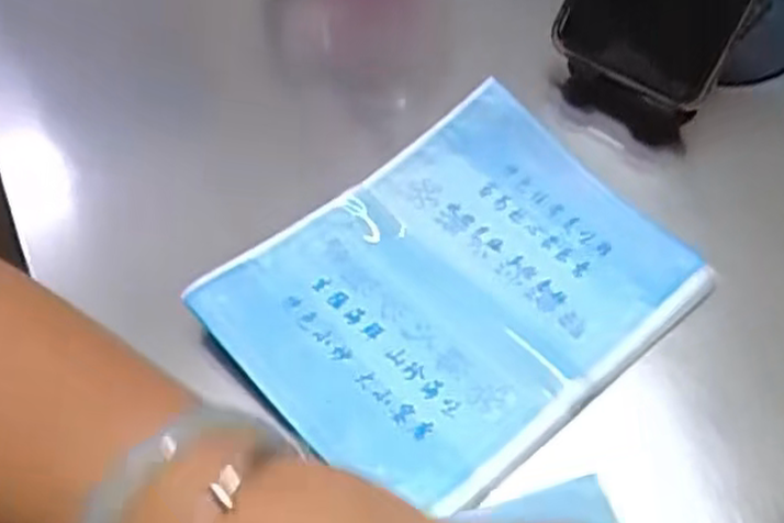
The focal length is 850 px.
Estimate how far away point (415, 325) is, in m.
0.31
